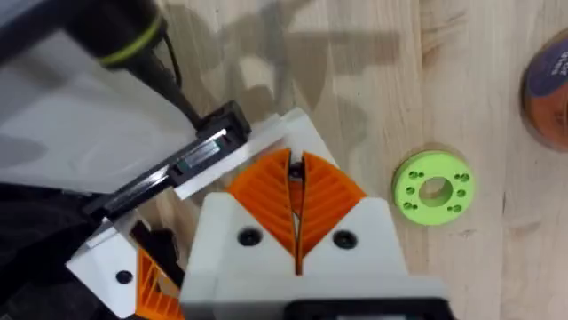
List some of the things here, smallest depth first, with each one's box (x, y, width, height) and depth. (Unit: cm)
1. orange jar: [523, 30, 45, 121], 30.3 cm
2. green plastic ring: [392, 151, 83, 75], 36.1 cm

